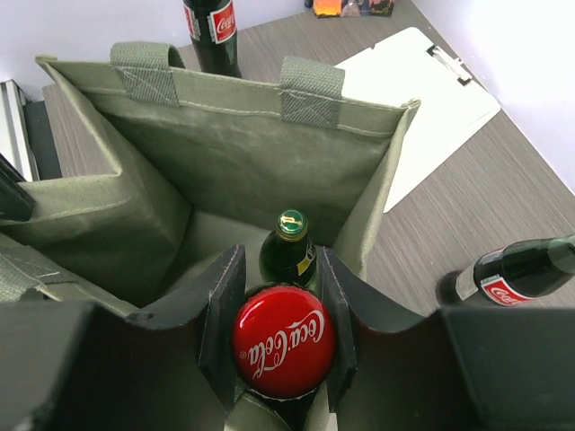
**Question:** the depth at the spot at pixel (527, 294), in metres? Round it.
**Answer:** Close to 0.32 metres.

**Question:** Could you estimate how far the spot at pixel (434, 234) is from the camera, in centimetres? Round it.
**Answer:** Depth: 50 centimetres.

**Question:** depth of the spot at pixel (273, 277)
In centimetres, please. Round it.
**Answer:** About 38 centimetres.

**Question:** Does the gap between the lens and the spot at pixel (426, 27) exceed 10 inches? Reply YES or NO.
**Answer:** YES.

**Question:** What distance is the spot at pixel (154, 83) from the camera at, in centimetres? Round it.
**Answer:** Maybe 21 centimetres.

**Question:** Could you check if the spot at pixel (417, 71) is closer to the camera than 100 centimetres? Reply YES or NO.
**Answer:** YES.

